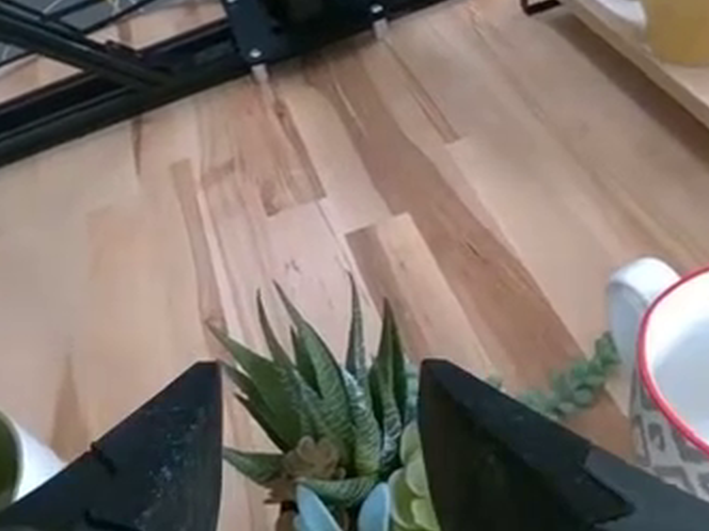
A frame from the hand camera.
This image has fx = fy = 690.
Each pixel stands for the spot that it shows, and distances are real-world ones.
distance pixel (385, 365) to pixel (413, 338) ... 12.0 cm
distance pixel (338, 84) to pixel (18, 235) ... 28.0 cm
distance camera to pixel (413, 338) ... 39.2 cm
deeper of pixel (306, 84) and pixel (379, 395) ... pixel (306, 84)
